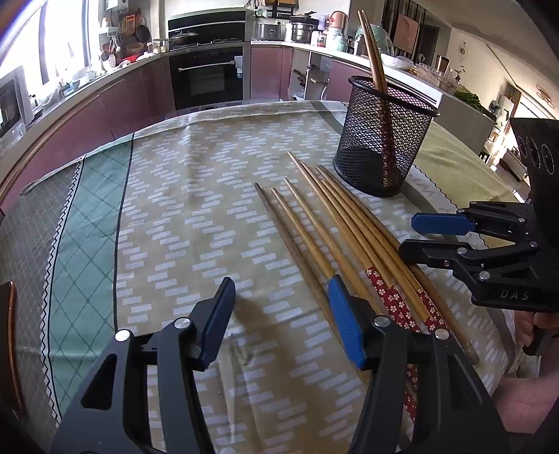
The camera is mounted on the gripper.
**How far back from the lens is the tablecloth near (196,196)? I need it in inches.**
6.8 inches

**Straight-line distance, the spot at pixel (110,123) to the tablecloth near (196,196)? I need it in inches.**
40.0 inches

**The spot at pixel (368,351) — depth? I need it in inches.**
2.5 inches

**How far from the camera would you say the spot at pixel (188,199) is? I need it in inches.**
6.7 inches

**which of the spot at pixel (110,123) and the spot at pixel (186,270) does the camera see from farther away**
the spot at pixel (110,123)

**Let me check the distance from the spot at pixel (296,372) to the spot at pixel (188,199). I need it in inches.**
6.0 inches

